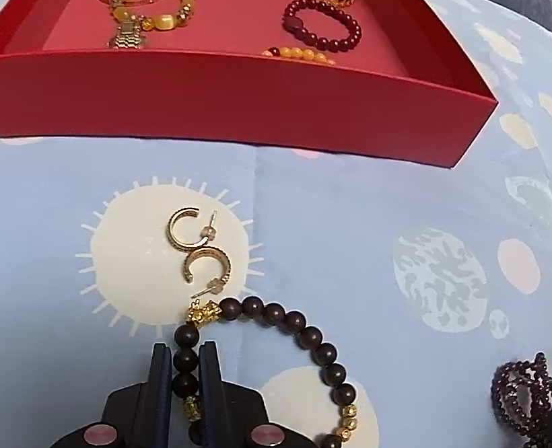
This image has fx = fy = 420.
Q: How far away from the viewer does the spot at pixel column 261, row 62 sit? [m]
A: 0.152
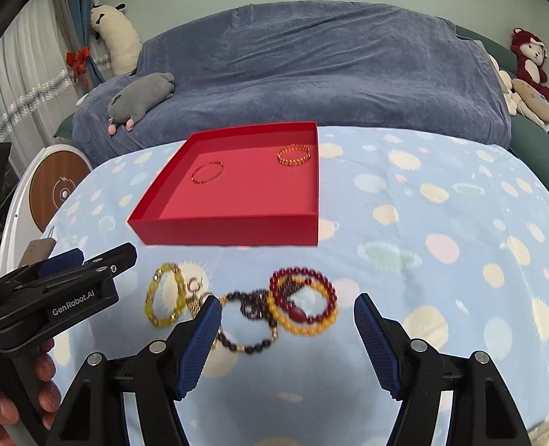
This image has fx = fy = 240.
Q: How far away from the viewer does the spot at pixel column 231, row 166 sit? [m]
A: 0.407
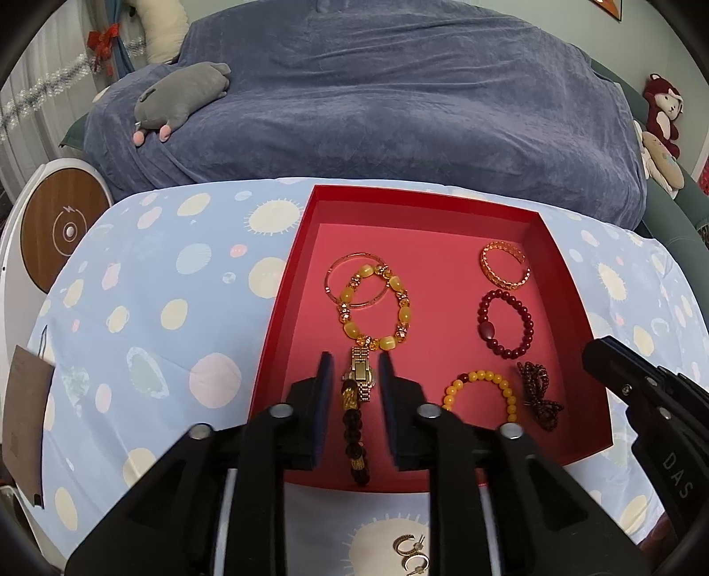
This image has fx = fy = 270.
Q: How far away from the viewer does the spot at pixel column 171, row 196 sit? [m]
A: 0.343
